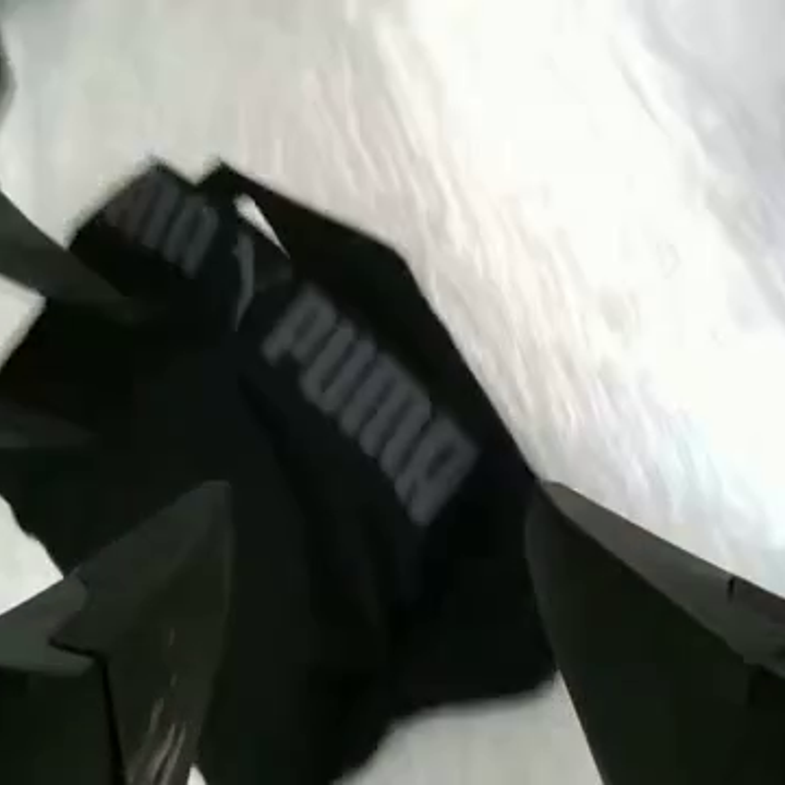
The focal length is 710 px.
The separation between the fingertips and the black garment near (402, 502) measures 119 mm.
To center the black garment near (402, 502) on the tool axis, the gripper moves 19 mm to the right and 55 mm down.
